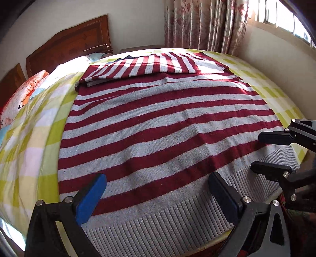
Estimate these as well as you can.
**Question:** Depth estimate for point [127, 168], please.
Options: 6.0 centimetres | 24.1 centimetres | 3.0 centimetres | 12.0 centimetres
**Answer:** 12.0 centimetres

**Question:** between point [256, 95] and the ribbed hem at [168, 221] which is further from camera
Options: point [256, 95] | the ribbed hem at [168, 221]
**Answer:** point [256, 95]

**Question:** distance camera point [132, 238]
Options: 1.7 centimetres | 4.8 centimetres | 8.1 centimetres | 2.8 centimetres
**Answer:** 8.1 centimetres

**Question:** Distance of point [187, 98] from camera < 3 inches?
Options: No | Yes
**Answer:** No

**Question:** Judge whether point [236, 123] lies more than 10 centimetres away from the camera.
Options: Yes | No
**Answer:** Yes

